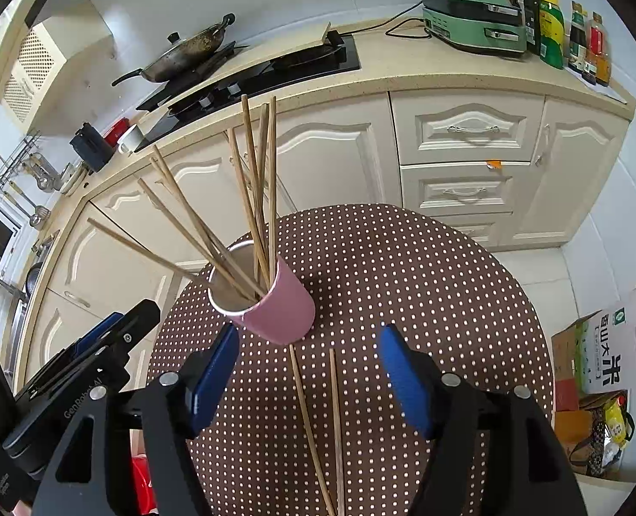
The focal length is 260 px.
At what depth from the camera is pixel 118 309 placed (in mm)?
927

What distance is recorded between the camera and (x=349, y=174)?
67.3 cm

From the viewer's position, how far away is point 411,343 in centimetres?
26.0

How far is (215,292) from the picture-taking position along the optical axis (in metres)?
0.242

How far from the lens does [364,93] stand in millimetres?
454

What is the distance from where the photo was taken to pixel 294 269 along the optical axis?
1.158ft

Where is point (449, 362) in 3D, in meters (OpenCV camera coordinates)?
(0.139, 0.109, 0.236)

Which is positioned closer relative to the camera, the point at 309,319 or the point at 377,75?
the point at 309,319

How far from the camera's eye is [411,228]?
333 millimetres

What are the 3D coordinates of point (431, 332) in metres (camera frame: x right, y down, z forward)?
(0.124, 0.080, 0.259)

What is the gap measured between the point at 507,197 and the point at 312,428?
0.808 meters

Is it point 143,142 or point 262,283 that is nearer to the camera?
point 262,283

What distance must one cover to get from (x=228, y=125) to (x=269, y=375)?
543 millimetres

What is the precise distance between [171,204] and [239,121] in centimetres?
47.0

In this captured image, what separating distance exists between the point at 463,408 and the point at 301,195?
2.441 feet

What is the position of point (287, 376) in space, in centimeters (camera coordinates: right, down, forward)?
(-3.4, 13.7, 28.0)

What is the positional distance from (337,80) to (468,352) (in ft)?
1.754

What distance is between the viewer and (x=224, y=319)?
34.5cm

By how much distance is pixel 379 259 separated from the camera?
12.78 inches

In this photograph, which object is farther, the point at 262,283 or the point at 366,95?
the point at 366,95

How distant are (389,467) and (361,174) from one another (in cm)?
64.2

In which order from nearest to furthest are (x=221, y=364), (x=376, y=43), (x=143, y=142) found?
(x=221, y=364) < (x=376, y=43) < (x=143, y=142)

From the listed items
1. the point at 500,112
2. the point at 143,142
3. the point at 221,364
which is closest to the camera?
the point at 221,364
